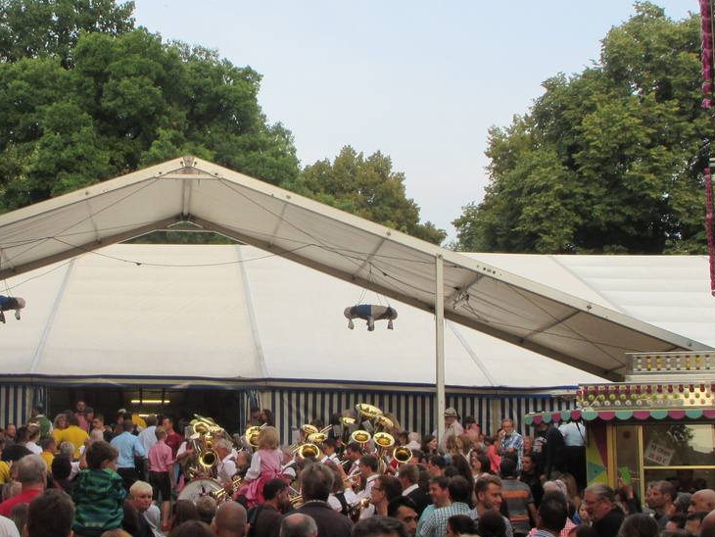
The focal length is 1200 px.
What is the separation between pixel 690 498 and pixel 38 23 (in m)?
38.5

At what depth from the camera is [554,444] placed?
16.9 metres

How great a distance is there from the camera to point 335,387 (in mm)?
24232

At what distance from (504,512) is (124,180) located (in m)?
11.9

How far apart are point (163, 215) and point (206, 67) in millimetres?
19394

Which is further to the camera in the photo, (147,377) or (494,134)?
(494,134)

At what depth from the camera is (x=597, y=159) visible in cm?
4077

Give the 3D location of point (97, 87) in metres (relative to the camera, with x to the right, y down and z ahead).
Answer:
(-8.49, -5.91, 38.45)

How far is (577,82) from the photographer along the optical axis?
4252 centimetres

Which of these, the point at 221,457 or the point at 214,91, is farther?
the point at 214,91

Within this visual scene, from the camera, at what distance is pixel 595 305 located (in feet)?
66.8

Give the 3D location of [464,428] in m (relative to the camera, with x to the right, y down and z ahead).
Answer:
(1.72, 2.61, 19.72)

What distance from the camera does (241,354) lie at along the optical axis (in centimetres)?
2470

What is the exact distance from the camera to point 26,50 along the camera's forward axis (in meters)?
43.8

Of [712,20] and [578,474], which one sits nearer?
[712,20]

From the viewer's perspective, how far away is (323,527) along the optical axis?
6.98m

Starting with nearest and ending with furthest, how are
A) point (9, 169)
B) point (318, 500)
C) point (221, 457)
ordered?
point (318, 500) < point (221, 457) < point (9, 169)

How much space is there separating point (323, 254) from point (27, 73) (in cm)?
2021

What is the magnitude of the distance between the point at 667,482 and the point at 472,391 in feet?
50.3

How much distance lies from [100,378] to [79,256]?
4076 mm

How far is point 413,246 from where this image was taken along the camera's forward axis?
20.4 meters

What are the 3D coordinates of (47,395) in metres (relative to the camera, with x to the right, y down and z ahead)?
(-6.56, 2.69, 24.78)

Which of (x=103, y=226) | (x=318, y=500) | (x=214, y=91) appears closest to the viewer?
(x=318, y=500)
